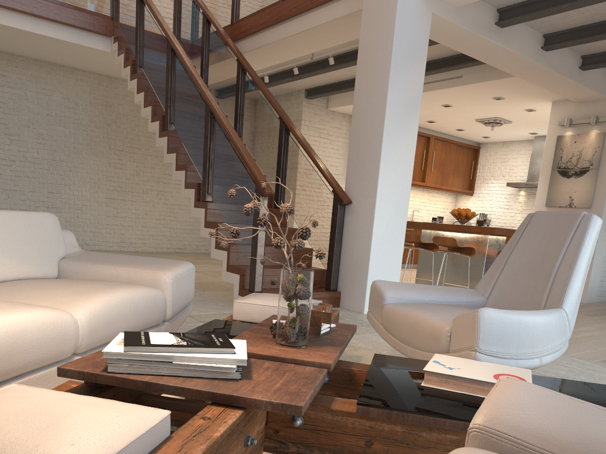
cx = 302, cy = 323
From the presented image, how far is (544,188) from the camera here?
7.68m

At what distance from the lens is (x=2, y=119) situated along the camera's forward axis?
25.3 feet

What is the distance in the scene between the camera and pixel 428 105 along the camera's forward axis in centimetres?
842

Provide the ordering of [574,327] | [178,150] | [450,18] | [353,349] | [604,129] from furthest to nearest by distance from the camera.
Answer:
[604,129], [178,150], [574,327], [450,18], [353,349]

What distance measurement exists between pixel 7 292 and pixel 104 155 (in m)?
7.22

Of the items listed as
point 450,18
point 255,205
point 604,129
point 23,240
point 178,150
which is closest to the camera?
point 255,205

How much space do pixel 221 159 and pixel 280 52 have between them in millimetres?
2465

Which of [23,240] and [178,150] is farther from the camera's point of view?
[178,150]

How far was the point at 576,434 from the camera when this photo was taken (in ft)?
3.18

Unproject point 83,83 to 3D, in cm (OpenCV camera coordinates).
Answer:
(-351, -385, 827)

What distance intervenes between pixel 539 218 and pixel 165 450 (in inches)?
103

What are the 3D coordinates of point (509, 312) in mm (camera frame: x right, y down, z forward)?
(889, -46, 2224)

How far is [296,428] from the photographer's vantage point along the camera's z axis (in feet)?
5.07

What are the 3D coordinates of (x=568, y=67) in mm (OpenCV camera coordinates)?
(3149, -3034, 6122)

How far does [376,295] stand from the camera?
117 inches

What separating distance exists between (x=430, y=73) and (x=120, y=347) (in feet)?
22.5

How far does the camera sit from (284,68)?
7.16m

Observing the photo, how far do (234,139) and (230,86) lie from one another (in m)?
2.22

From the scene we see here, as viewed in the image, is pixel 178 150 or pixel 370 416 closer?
pixel 370 416

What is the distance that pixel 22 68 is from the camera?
25.4 ft

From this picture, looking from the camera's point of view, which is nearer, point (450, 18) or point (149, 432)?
point (149, 432)

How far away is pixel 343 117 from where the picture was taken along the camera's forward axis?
9.61 metres

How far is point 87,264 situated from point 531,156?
386 inches
